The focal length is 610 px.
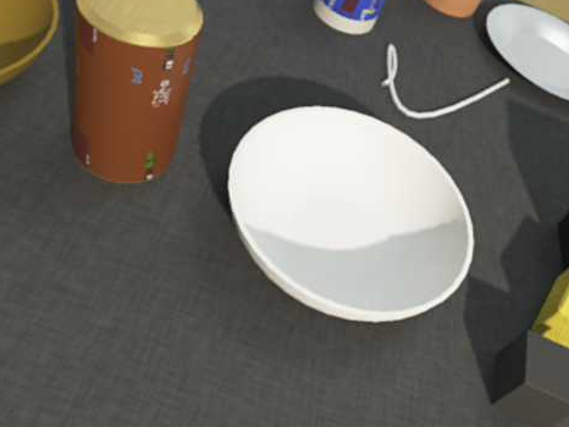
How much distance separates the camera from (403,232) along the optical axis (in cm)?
43.8

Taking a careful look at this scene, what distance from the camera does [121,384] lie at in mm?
329

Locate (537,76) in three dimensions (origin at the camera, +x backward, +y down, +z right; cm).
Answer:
(-63.5, -14.8, 27.3)

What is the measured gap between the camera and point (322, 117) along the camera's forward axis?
1.442 feet

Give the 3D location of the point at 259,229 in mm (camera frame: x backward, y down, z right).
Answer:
(-401, 11, -16)

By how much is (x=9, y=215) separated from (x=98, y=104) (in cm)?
8.7

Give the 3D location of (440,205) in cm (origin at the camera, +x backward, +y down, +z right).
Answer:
(-43.3, -0.6, 11.3)

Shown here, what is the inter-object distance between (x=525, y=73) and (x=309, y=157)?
0.301m

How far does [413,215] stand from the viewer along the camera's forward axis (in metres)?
0.442

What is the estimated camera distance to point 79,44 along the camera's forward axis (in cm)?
33.3

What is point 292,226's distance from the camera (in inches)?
16.51

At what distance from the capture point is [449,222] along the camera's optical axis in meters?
0.422

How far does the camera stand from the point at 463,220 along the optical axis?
1.352ft

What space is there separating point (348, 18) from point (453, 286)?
311mm

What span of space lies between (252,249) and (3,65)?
0.226 meters

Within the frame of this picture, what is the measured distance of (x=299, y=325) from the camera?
38.0 centimetres
